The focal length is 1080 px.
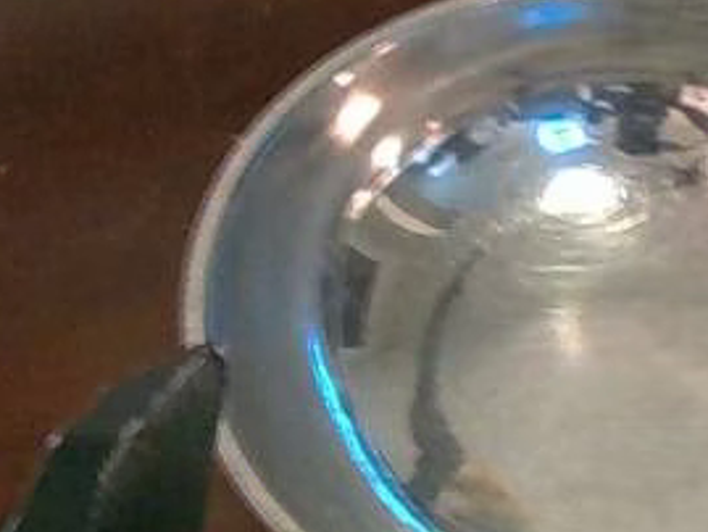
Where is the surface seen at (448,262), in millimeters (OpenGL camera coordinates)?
(22, 1, -246)

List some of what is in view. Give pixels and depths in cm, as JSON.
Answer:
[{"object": "bowl", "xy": [654, 330], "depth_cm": 23.5}]

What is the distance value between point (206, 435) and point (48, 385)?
0.163 metres

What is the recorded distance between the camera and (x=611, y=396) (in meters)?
0.227

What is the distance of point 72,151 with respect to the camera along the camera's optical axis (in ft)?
1.013

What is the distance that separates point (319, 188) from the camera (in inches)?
9.21

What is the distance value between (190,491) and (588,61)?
0.170m

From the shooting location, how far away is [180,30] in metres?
0.341

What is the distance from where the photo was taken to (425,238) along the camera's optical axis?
0.246 metres

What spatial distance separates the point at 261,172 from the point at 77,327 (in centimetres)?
7.2

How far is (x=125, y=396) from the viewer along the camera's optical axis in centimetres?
9.6

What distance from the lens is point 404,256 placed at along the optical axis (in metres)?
0.244

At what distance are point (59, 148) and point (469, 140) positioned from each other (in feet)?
0.420

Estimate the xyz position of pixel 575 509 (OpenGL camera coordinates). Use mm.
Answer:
(44, -48, -210)

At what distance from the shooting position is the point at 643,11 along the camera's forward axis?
233 millimetres
